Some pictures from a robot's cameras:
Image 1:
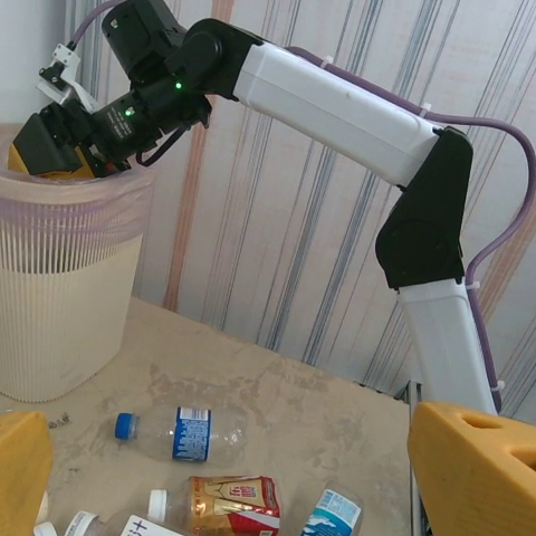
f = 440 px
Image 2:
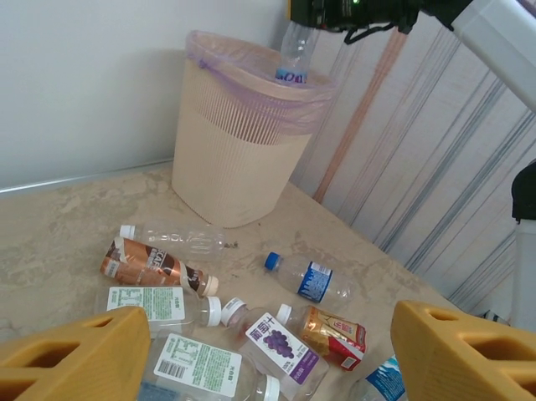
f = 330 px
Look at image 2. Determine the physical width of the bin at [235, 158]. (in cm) 23.8
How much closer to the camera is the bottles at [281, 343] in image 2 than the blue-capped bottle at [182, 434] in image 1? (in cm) 7.4
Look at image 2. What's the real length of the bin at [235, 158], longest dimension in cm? 37.6
